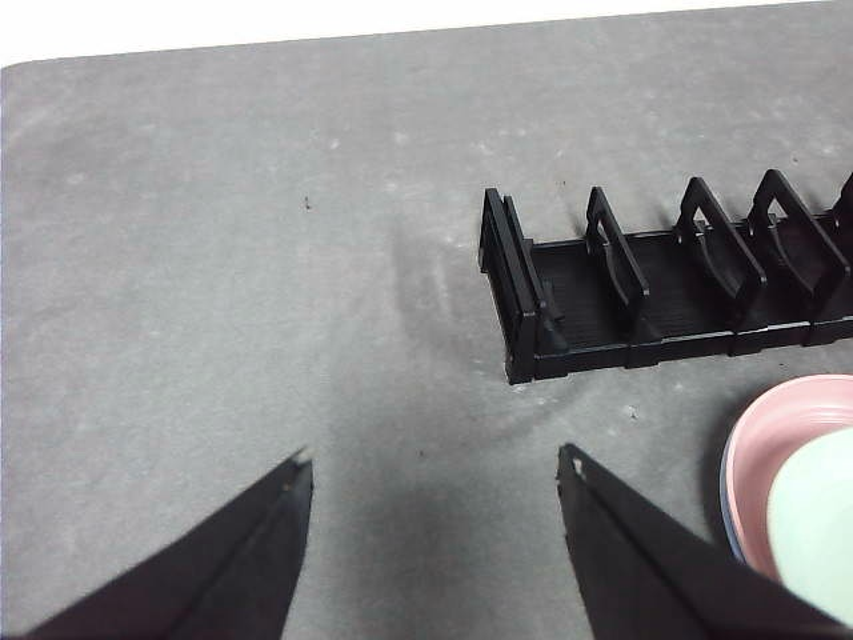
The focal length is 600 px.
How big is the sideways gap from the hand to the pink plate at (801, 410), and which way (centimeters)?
Right by 23.3cm
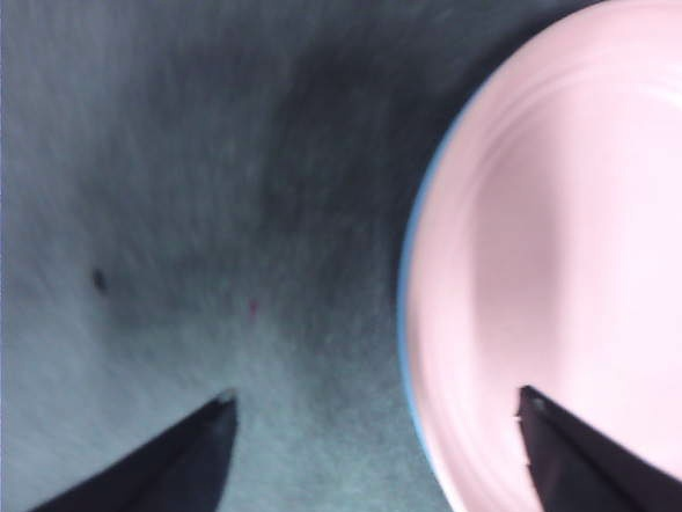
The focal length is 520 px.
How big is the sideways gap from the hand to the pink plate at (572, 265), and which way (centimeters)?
Right by 6.8cm
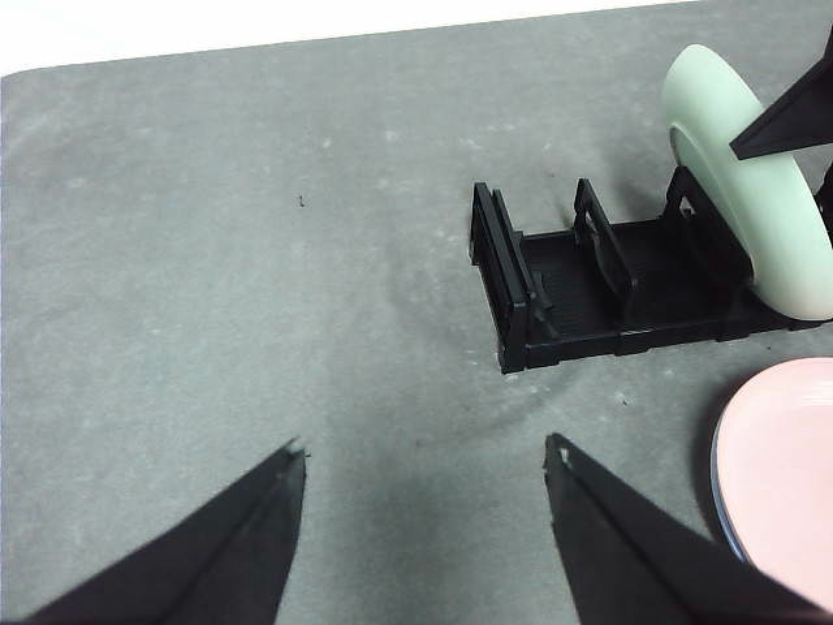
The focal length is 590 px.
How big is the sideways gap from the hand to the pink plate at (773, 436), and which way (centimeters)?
Right by 22.3cm
